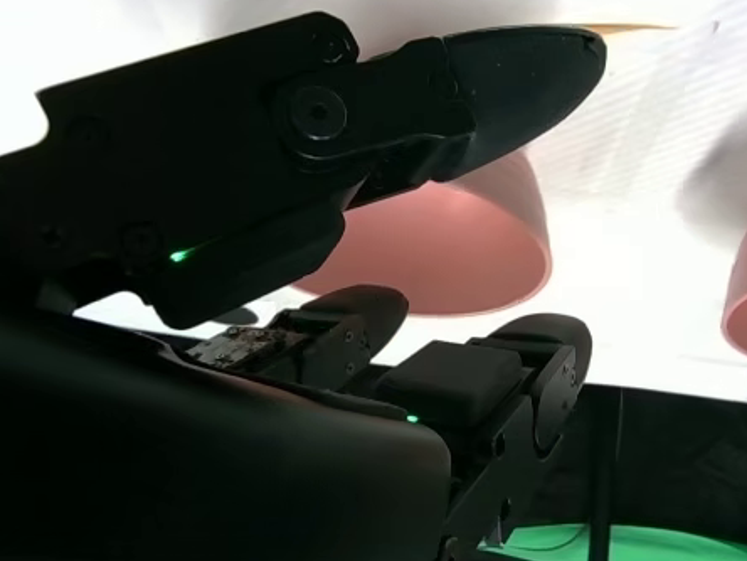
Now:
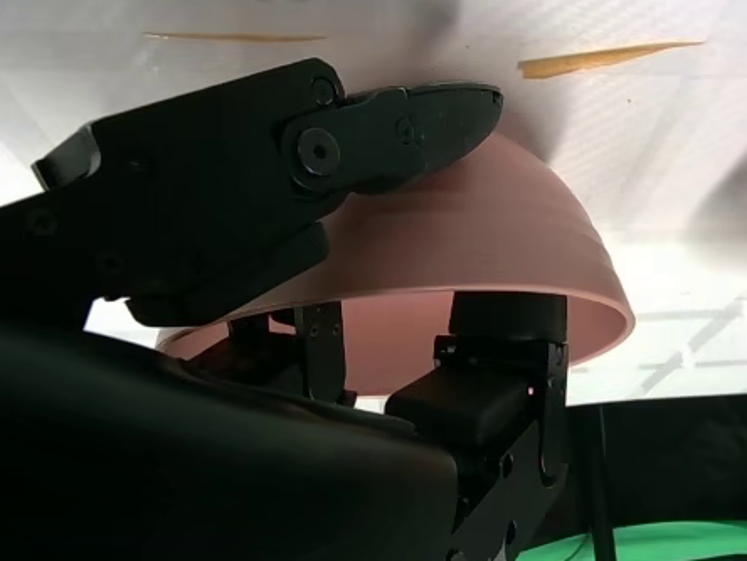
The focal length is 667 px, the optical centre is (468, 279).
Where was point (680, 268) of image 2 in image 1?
[672, 246]
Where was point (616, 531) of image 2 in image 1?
[614, 527]
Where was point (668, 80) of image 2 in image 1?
[646, 58]
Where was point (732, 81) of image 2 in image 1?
[700, 67]
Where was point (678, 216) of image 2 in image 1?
[666, 191]
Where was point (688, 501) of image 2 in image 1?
[692, 514]
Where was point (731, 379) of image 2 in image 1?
[733, 385]
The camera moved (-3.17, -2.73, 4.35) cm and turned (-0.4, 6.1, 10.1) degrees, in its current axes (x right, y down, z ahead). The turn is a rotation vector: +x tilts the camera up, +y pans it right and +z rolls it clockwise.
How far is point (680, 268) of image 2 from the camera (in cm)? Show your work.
Match in image 1: (672, 246)
Lens distortion: small
Without the rotation = (672, 246) rotated by (0.4, -6.1, -10.1) degrees = (588, 214)
Parallax in x = 588 − 680 = -92 px
Pixels from centre = 588 − 468 = 120 px
Depth = (focal length × move right − pixels from centre × move ahead) / parallax = (667 × (-3.17) − 120 × 4.35) / (-92) = (-2114.39 − 522) / (-92) = -2636.39 / (-92) = 28.7 cm
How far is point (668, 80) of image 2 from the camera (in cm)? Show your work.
Match in image 1: (646, 58)
Lens distortion: small
Without the rotation = (646, 58) rotated by (0.4, -6.1, -10.1) degrees = (532, 36)
Parallax in x = 532 − 668 = -136 px
Pixels from centre = 532 − 468 = 64 px
Depth = (focal length × move right − pixels from centre × move ahead) / parallax = (667 × (-3.17) − 64 × 4.35) / (-136) = (-2114.39 − 278.4) / (-136) = -2392.79 / (-136) = 17.6 cm
